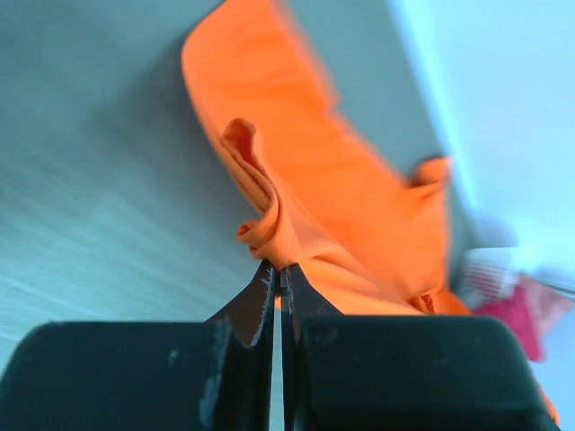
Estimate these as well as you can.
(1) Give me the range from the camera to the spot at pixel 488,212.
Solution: 75.0 centimeters
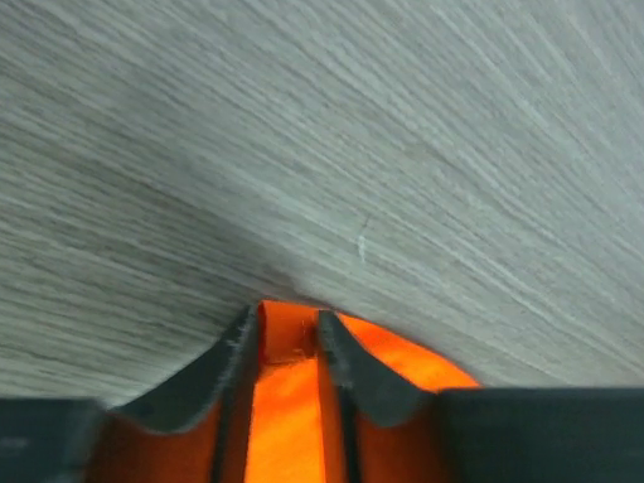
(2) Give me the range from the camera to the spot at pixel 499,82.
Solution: 18.3 centimeters
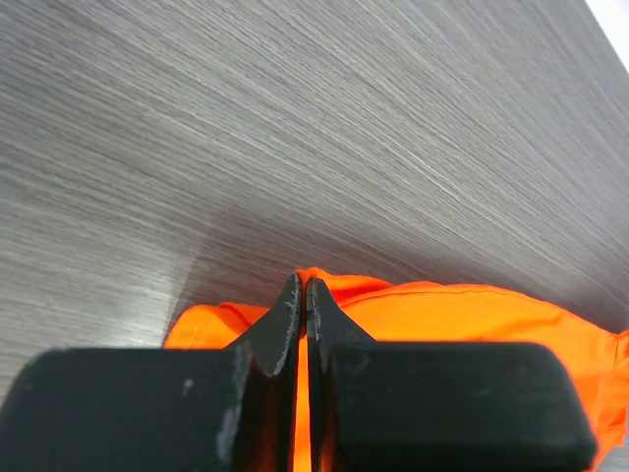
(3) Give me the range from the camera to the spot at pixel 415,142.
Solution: 26.1 centimeters
